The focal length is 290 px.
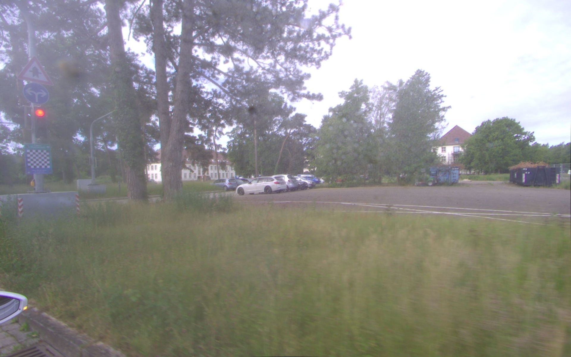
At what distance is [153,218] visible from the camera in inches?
312

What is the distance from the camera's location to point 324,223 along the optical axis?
6.62 metres

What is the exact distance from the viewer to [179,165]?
11.7m

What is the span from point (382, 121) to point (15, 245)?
31862 millimetres

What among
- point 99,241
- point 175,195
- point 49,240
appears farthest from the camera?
point 175,195

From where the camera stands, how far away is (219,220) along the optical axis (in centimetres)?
725

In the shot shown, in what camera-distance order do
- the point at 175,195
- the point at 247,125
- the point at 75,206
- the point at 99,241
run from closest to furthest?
the point at 99,241, the point at 75,206, the point at 175,195, the point at 247,125

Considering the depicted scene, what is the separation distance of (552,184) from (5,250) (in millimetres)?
32450

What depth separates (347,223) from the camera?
19.6ft

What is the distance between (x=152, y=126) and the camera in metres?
61.6

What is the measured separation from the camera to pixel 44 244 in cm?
491

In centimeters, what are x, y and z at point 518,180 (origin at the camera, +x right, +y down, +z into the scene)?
(2129, -32, 2675)

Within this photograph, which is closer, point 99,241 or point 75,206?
point 99,241

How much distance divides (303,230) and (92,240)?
415 centimetres

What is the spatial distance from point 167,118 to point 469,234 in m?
11.3

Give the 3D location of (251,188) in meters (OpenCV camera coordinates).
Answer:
(-2.95, 0.38, 24.86)

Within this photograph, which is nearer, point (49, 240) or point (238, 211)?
point (49, 240)

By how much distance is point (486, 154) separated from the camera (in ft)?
207

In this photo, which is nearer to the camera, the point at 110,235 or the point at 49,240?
the point at 49,240

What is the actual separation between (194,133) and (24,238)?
37.6 metres

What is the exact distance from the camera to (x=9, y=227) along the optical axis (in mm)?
6320

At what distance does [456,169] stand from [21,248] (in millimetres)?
30224

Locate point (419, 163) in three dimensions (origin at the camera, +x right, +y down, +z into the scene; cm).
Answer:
(1220, -176, 2657)
